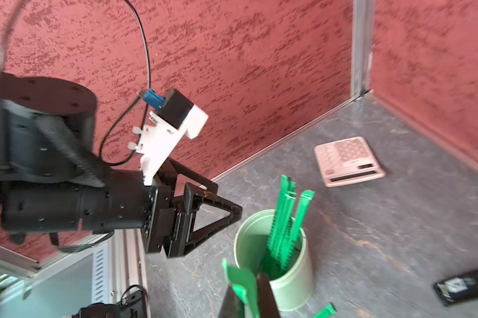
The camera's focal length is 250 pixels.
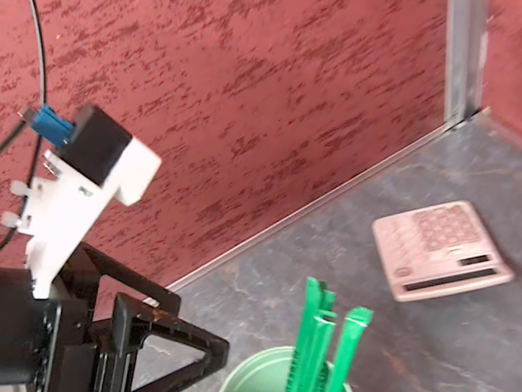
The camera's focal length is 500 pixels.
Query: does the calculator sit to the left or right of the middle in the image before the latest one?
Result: right
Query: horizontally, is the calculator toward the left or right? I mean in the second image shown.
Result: right
